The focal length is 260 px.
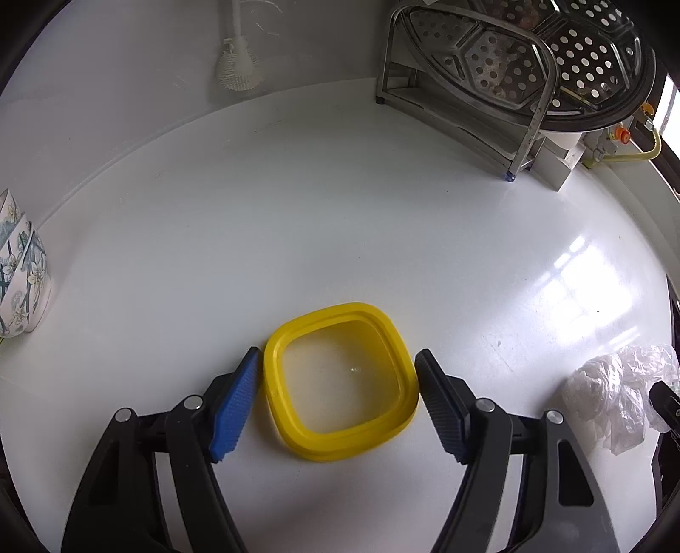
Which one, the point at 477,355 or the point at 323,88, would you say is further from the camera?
the point at 323,88

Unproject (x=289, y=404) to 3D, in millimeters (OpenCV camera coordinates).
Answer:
(-21, 49, 98)

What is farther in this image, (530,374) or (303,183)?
(303,183)

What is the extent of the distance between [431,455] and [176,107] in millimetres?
335

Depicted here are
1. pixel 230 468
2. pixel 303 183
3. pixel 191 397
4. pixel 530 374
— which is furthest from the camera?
pixel 303 183

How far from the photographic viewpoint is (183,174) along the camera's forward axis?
204 mm

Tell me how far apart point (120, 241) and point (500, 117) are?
37.8cm

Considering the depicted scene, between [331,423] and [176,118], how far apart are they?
289 mm

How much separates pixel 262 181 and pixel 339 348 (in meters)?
0.148

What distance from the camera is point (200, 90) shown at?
0.175 meters

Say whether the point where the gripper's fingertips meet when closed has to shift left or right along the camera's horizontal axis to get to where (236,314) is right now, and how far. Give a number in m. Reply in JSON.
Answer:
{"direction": "left", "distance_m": 0.057}

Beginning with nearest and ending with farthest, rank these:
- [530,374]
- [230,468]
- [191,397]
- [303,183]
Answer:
[191,397] < [230,468] < [530,374] < [303,183]

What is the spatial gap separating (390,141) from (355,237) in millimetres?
146

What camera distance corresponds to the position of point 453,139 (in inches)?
10.10

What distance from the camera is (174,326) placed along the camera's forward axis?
128 millimetres

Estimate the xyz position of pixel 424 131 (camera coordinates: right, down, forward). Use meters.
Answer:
(0.101, -0.183, 0.261)

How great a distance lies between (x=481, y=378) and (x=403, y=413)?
5.6 cm

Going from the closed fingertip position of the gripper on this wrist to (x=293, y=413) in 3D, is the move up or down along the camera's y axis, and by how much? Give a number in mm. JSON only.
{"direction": "down", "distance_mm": 17}

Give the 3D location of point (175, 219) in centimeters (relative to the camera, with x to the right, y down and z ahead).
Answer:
(-13.0, -5.2, 17.2)

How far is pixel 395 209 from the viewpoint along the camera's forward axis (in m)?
0.182

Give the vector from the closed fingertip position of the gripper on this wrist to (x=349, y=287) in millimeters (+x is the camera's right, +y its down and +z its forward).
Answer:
(6, -33, 15)

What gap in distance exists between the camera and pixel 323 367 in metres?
0.123

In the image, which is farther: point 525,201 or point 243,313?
point 525,201

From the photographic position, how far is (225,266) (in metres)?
0.151

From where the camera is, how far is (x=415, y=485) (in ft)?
0.302

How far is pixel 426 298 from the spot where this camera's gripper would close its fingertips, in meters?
0.059

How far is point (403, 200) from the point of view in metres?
0.187
